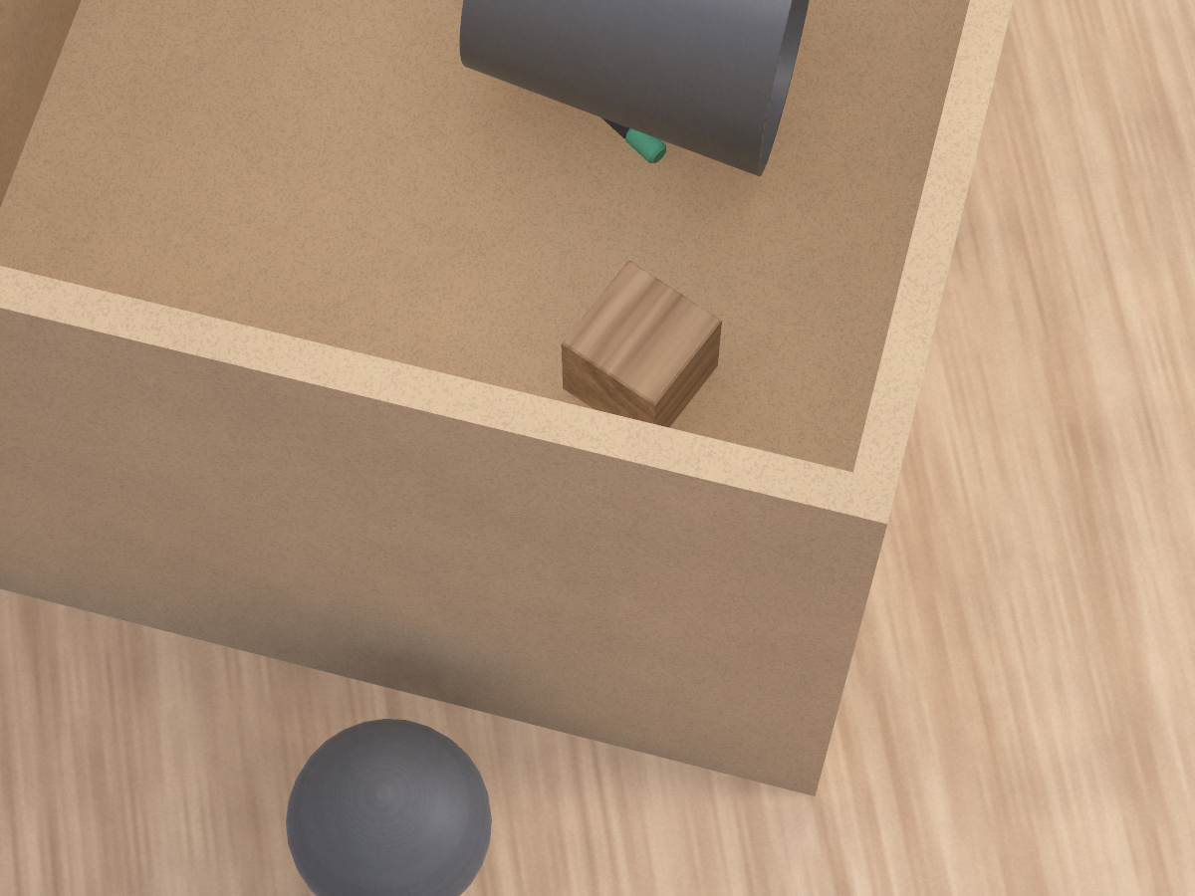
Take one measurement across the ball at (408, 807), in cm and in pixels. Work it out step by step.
Real size ≈ 5.5 cm
Opposite edges: (288, 807), (489, 807)
Size in the image = 489 − 288 = 201 px
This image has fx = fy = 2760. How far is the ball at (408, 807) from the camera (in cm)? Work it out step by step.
Depth = focal length × real size / size in the image = 2760 × 5.5 / 201 = 75.5 cm
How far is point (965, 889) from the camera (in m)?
0.78
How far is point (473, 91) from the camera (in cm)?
88.1
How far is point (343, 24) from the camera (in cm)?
89.0
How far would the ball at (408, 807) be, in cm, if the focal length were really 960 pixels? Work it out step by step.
Depth = focal length × real size / size in the image = 960 × 5.5 / 201 = 26.3 cm
